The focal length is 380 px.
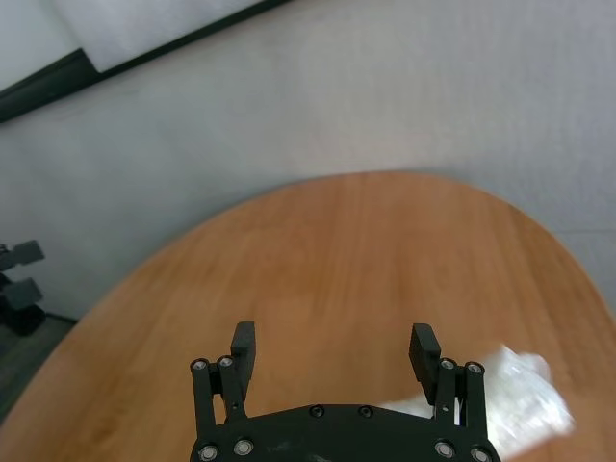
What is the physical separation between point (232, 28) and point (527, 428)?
0.520 meters

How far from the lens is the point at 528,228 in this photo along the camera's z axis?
0.349 m

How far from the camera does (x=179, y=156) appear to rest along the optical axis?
70.7cm

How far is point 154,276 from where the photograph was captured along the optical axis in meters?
0.544

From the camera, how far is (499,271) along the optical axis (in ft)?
1.062

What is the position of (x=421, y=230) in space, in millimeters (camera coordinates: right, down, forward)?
(121, -3, 406)

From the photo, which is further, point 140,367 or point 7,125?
point 7,125

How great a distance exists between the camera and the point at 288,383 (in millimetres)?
318

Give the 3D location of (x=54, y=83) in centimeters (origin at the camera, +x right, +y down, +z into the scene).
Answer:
(-47.7, -28.2, 70.6)

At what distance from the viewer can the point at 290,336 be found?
0.359 metres

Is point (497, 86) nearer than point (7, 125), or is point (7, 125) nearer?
point (497, 86)

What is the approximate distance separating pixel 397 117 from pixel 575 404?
14.02 inches

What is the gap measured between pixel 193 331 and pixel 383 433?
353mm

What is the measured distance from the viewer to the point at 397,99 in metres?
0.462

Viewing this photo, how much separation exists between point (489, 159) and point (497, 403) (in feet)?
1.021

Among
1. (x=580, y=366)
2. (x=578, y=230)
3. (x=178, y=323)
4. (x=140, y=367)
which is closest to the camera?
(x=580, y=366)

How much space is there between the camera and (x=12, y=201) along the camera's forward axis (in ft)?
4.026

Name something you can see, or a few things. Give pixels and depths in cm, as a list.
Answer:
- sandbag (525, 398): 24.0 cm
